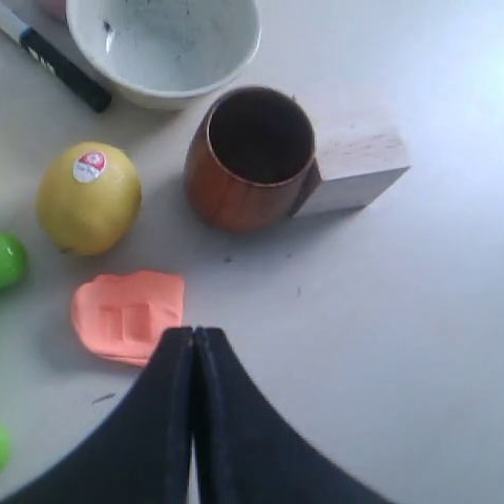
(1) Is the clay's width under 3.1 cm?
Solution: No
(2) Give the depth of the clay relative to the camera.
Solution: 31.5 cm
